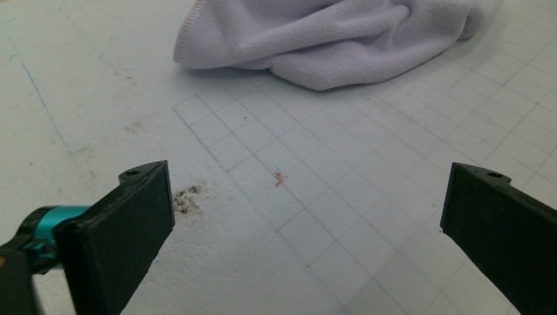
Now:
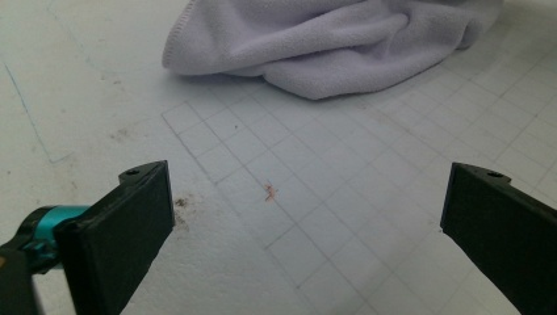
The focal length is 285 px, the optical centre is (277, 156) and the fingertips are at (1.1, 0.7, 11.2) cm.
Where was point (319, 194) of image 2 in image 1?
[327, 180]
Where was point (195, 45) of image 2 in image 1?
[205, 39]
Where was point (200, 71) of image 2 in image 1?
[210, 65]
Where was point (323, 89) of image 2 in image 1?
[329, 80]
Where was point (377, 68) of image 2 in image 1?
[381, 59]
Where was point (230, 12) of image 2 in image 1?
[238, 7]
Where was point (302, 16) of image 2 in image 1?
[308, 9]
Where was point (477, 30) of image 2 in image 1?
[478, 20]
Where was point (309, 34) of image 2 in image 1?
[315, 26]
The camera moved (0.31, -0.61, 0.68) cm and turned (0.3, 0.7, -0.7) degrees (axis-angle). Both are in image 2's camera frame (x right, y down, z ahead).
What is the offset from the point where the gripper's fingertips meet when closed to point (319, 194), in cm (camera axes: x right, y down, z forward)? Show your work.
Same point in image 1: (327, 180)
Lens distortion: small
Corrected for the turn = (327, 180) rotated by (-0.3, -0.7, 0.7) degrees = (323, 182)
Shift in y = 182 - 194 = -12 px
Pixels from centre = 182 - 156 = 26 px
Depth = (focal length * move down - pixels from centre * move ahead) / shift = (285 * (-0.61) - 26 * 0.68) / (-12) = (-173.85 - 17.68) / (-12) = -191.53 / (-12) = 16.0 cm
Right of the camera = (x - centre x) * depth / focal length = (319 - 277) * 16.0 / 285 = 2.4 cm
Down from the camera = (y - centre y) * depth / focal length = (194 - 156) * 16.0 / 285 = 2.1 cm
From the fingertips = (right, down, depth) - fingertips = (2.4, 2.1, 16.0) - (1.1, 0.7, 11.2) = (1.3, 1.4, 4.8) cm
Would closing now pinch that exact spot? no
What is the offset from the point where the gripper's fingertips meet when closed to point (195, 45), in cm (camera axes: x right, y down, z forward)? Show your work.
Same point in image 1: (205, 39)
Lens distortion: small
Corrected for the turn = (205, 39) rotated by (-0.3, -0.7, 0.7) degrees = (203, 39)
Shift in x = 203 - 195 = 8 px, too small to triangulate
Estimated depth: about 19.2 cm
Right of the camera = (x - centre x) * depth / focal length = (195 - 277) * 19.2 / 285 = -5.5 cm
Down from the camera = (y - centre y) * depth / focal length = (45 - 156) * 19.2 / 285 = -7.5 cm
From the fingertips = (right, down, depth) - fingertips = (-5.5, -7.5, 19.2) - (1.1, 0.7, 11.2) = (-6.6, -8.2, 8.0) cm
Would closing now pinch that exact spot? no
